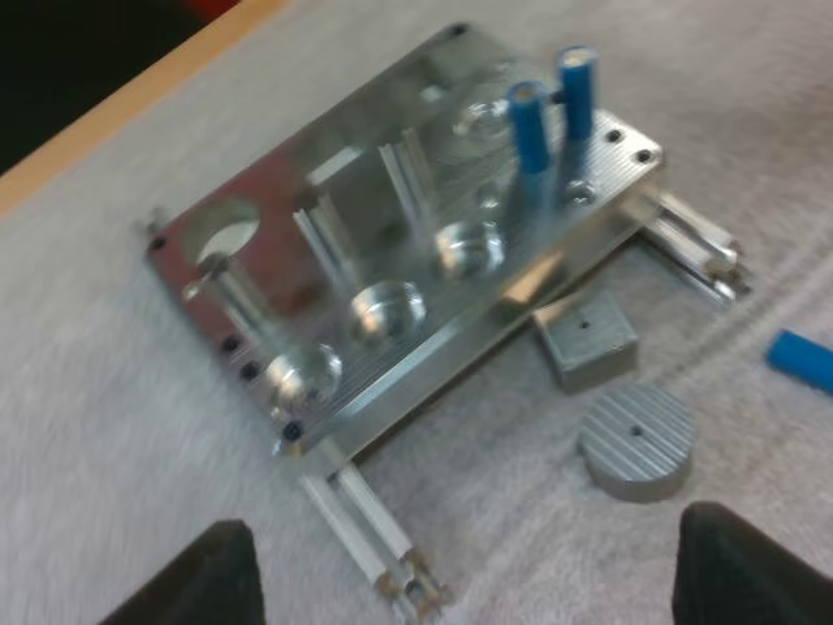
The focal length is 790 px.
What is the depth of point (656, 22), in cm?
54.2
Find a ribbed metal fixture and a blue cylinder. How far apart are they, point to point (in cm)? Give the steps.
Ribbed metal fixture: at (638, 430), depth: about 36.3 cm
Blue cylinder: at (525, 97), depth: about 38.7 cm
Offset in the image plane: about 16.6 cm
Depth offset = 38.7 - 36.3 = 2.4 cm
Total distance = sqrt(offset in the image plane^2 + depth offset^2) = sqrt(16.6^2 + 2.4^2) = 16.8 cm
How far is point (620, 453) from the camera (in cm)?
36.0
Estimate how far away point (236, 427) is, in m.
0.453
